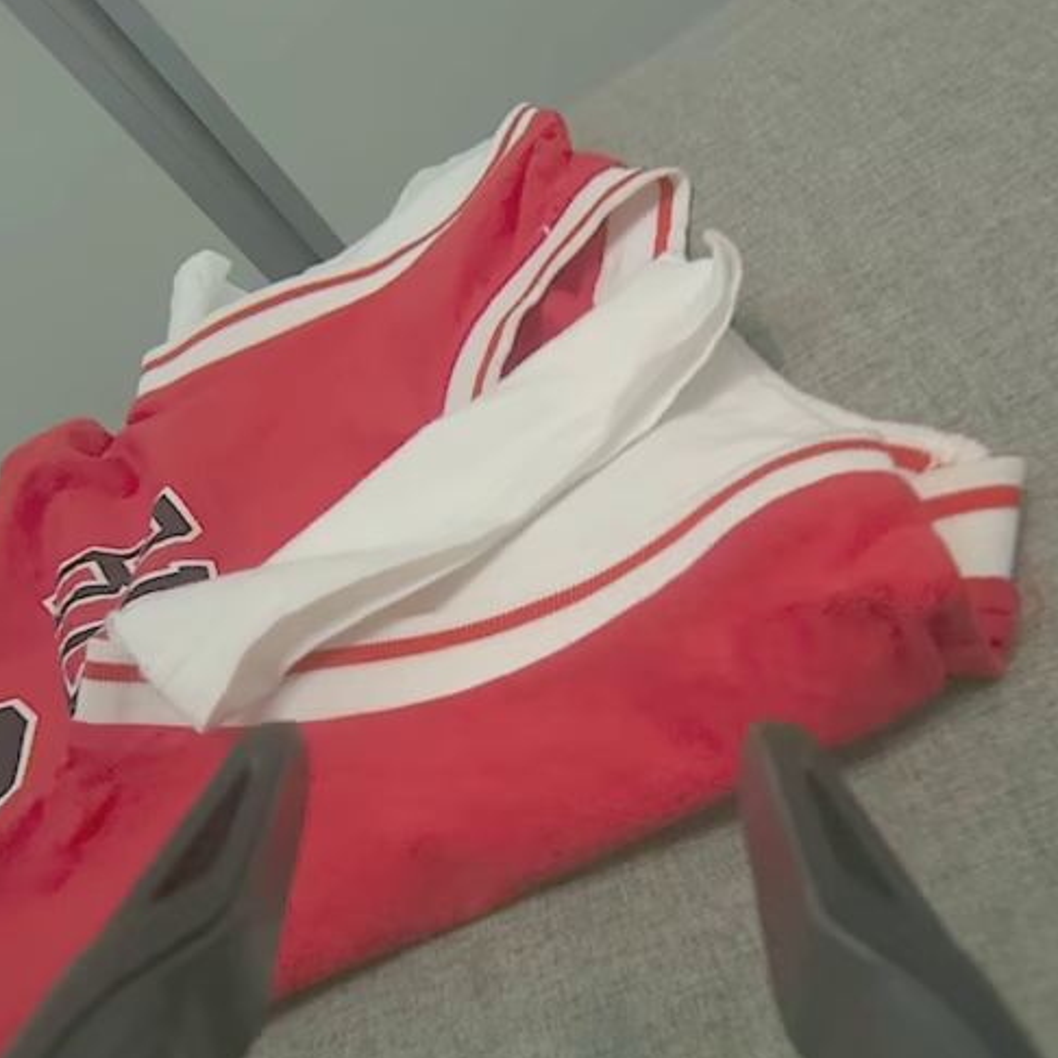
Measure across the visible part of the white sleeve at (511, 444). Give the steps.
Actual size ≈ 12.3 cm
Opposite edges: (148, 683), (732, 300)
Size in the image = √((732 - 148)² + (683 - 300)²) = 698 px
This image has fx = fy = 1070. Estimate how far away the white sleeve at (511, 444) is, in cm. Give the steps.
Depth = focal length · actual size / size in the image = 1070 · 12.3 / 698 = 18.9 cm
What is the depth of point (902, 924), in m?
0.079
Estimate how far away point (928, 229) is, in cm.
19.9
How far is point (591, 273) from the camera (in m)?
0.239
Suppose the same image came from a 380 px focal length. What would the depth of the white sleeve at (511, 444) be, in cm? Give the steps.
Depth = focal length · actual size / size in the image = 380 · 12.3 / 698 = 6.7 cm
